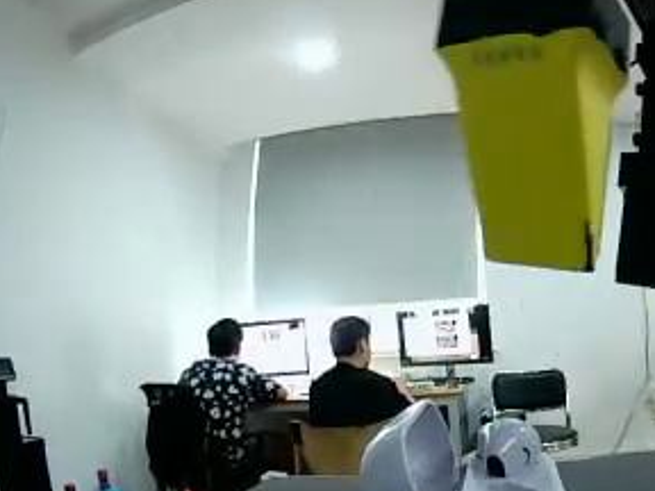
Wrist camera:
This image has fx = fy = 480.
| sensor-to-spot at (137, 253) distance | 2.7 m |
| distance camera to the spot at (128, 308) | 2.6 m |
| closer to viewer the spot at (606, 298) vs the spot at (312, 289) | The spot at (606, 298) |
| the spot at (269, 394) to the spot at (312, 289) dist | 1.0 m |
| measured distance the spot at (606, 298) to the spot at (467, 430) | 1.2 m |
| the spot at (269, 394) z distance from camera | 2.4 m |
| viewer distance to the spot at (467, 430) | 2.4 m |
